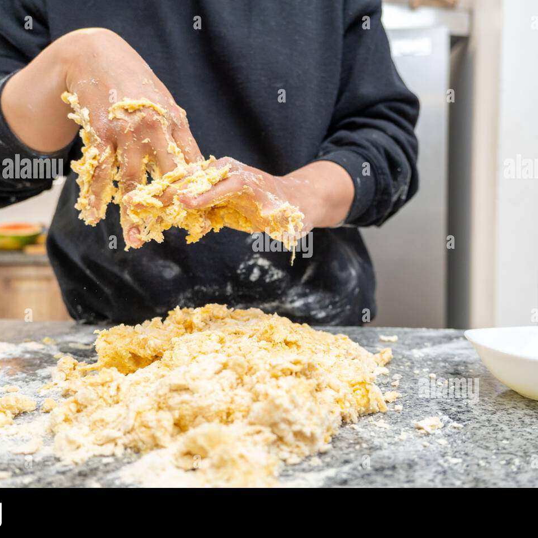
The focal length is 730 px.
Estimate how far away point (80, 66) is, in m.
0.694
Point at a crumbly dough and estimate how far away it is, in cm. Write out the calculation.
Location: (214, 392)
Endpoints: (55, 407), (372, 384)
Size in the image = √((372 - 55)² + (407 - 384)²) = 318 px
Physical size ≈ 25.0 cm
Distance = focal length × physical size / size in the image = 730 × 25.0 / 318 = 57.4 cm
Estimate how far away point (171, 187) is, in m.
0.644
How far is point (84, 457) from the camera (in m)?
0.529
